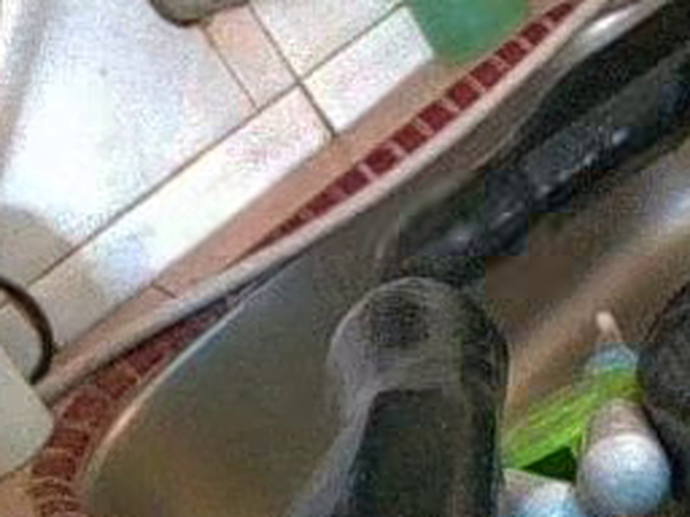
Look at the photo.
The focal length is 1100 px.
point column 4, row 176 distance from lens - 56.7 centimetres
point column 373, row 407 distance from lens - 8.3 centimetres
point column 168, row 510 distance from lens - 48.3 centimetres
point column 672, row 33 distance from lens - 16.2 centimetres
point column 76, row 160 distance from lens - 58.1 centimetres
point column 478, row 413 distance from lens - 8.2 centimetres
